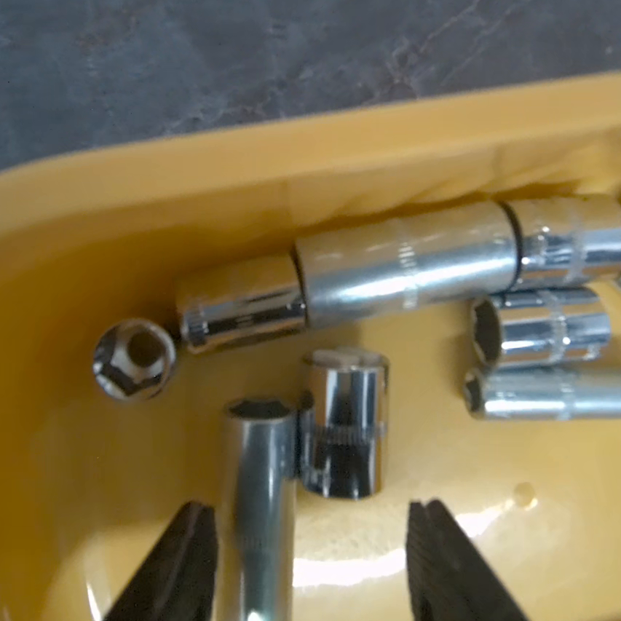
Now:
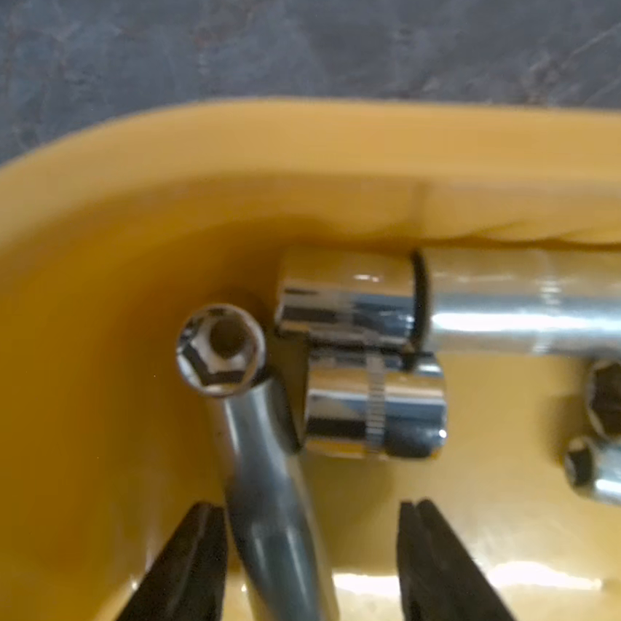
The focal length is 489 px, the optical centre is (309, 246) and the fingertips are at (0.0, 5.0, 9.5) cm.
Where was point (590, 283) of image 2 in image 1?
[440, 241]
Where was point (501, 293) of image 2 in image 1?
[365, 266]
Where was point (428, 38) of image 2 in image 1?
[300, 31]
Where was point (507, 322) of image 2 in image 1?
[376, 289]
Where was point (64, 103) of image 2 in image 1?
out of view
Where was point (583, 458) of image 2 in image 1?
[475, 386]
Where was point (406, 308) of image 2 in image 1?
[292, 298]
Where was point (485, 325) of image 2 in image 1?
[358, 295]
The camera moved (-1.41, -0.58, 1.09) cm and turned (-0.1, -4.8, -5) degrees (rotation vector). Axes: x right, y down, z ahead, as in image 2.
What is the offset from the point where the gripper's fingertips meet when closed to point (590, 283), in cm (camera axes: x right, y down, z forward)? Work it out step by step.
In image 1: (440, 241)
Lens distortion: small
Corrected for the turn = (440, 241) rotated by (0.1, 4.8, 5) degrees = (485, 254)
Shift in x = 485 − 590 = -105 px
Pixels from centre = 485 − 309 = 176 px
Depth = (focal length × move right − pixels from centre × move ahead) ÷ shift = (489 × (-1.41) − 176 × 1.09) ÷ (-105) = (-689.49 − 191.84) ÷ (-105) = -881.33 ÷ (-105) = 8.4 cm
Right of the camera = (x − centre x) × depth ÷ focal length = (590 − 309) × 8.4 ÷ 489 = 4.8 cm
Down from the camera = (y − centre y) × depth ÷ focal length = (283 − 246) × 8.4 ÷ 489 = 0.6 cm
Offset = (right, down, depth) − fingertips = (4.8, 0.6, 8.4) − (0.0, 5.0, 9.5) = (4.8, -4.4, -1.1) cm
Between the fingers? no
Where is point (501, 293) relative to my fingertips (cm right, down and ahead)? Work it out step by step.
In image 1: (365, 266)
Lens distortion: small
Corrected for the turn = (365, 266) rotated by (0.1, 4.8, 5) degrees = (405, 272)
Shift in x = 405 − 501 = -96 px
Pixels from centre = 405 − 309 = 96 px
Depth = (focal length × move right − pixels from centre × move ahead) ÷ shift = (489 × (-1.41) − 96 × 1.09) ÷ (-96) = (-689.49 − 104.64) ÷ (-96) = -794.13 ÷ (-96) = 8.3 cm
Right of the camera = (x − centre x) × depth ÷ focal length = (501 − 309) × 8.3 ÷ 489 = 3.3 cm
Down from the camera = (y − centre y) × depth ÷ focal length = (293 − 246) × 8.3 ÷ 489 = 0.8 cm
Offset = (right, down, depth) − fingertips = (3.3, 0.8, 8.3) − (0.0, 5.0, 9.5) = (3.3, -4.2, -1.2) cm
Between the fingers? no
